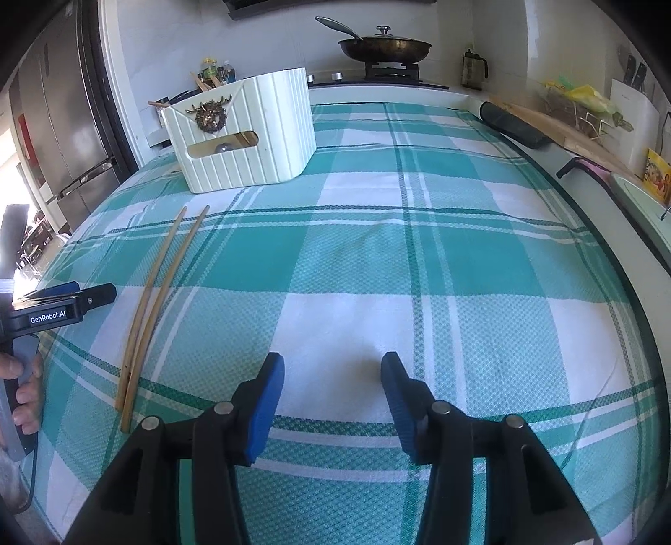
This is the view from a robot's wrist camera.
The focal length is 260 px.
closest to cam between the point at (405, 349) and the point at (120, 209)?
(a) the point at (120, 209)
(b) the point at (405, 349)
b
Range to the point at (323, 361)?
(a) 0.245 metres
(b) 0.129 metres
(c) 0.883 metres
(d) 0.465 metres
b
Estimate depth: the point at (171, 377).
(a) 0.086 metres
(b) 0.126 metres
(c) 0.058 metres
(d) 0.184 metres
b
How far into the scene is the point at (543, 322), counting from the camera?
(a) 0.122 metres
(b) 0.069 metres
a
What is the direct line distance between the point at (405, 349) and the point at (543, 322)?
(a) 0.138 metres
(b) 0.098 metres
b
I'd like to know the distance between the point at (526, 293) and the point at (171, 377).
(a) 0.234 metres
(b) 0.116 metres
a
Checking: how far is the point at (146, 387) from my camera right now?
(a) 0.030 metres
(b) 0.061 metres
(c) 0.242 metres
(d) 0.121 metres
d
